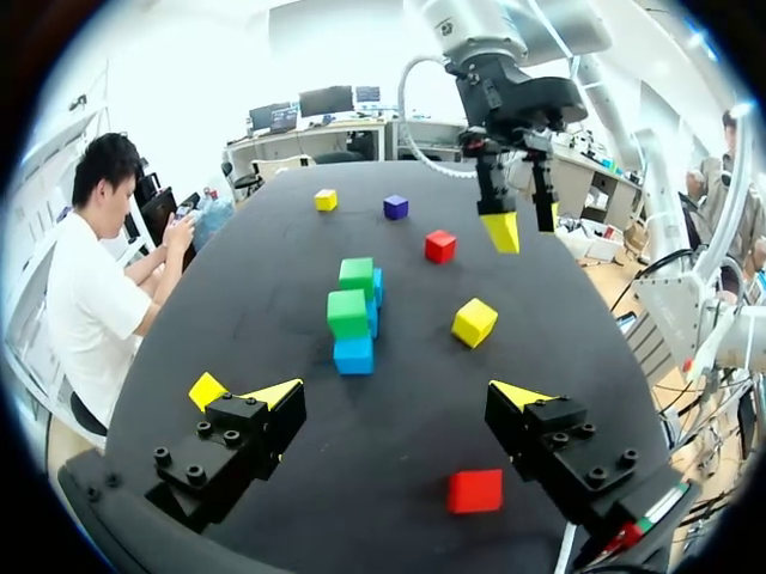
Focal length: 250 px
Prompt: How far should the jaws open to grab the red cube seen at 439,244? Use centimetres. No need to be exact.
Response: 4cm or so.

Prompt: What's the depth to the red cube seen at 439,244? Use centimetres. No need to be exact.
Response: The red cube seen at 439,244 sits about 32cm away.

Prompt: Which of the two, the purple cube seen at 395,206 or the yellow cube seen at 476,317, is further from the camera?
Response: That's the purple cube.

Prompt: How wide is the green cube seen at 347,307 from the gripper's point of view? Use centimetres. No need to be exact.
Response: Something like 3cm.

